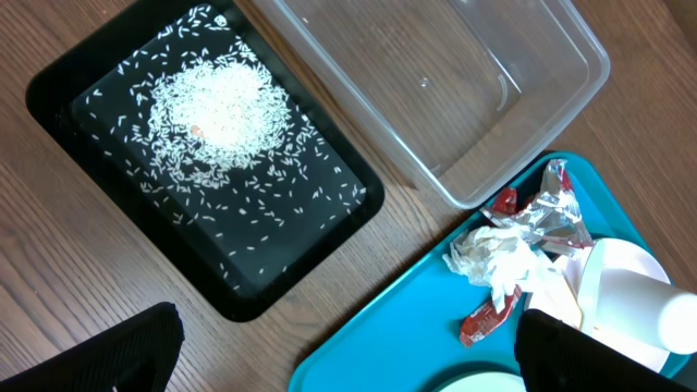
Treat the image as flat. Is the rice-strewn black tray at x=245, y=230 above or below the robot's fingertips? above
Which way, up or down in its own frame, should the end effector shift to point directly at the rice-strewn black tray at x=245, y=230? down
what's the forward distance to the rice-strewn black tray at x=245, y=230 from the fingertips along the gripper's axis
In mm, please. 226 mm
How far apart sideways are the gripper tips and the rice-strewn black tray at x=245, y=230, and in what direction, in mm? 102 mm to the left
